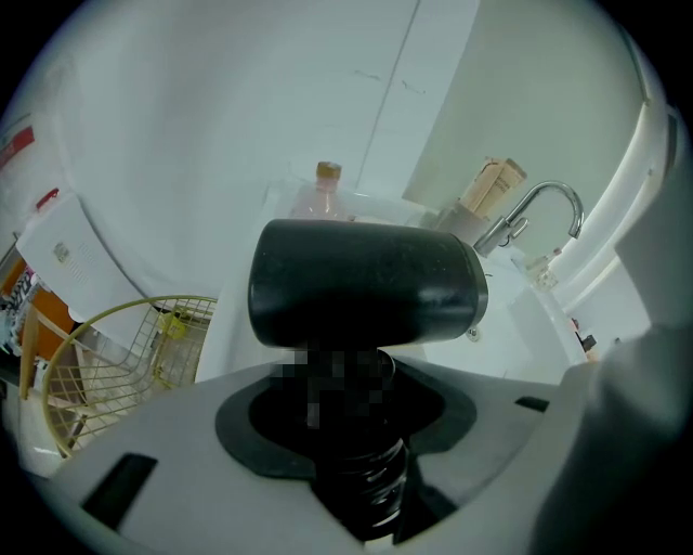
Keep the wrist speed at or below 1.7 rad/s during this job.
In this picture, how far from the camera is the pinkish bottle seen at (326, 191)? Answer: 19.7 cm
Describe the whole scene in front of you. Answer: A dark, rounded cylinder that looks like a hair dryer fills the middle of the view, with a white sink and a curved chrome faucet behind it. A pinkish bottle with a brownish cap stands near the back of the sink, against pale walls. To the left is a yellow wire basket, with white paper and some clutter beyond it.
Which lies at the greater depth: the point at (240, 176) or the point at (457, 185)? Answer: The point at (457, 185)
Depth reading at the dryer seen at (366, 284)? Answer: 7.5 cm
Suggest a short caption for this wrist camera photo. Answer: Dark hair dryer in front of a sink
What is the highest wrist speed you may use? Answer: The wrist speed may be at most 1.7 rad/s.
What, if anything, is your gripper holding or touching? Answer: It appears to be holding a dark object that looks like a hair dryer.
